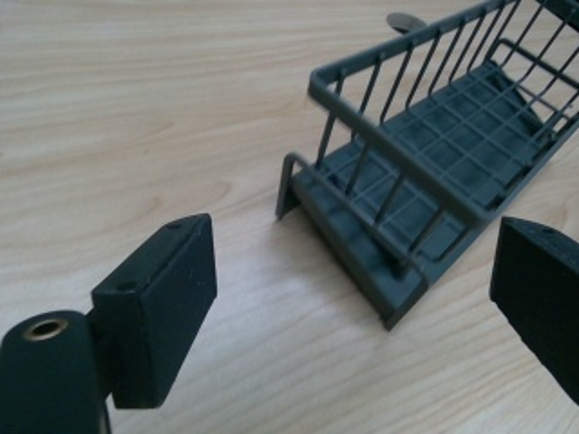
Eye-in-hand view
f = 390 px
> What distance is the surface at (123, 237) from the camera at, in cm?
That's 22.0cm.
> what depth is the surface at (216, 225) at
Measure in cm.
I'd say 23.3cm.
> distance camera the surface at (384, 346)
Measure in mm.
206mm from the camera.
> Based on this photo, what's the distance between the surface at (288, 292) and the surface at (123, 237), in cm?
9.4cm
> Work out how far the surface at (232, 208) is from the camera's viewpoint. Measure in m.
Looks like 0.241m.
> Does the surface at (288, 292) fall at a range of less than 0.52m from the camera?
Yes
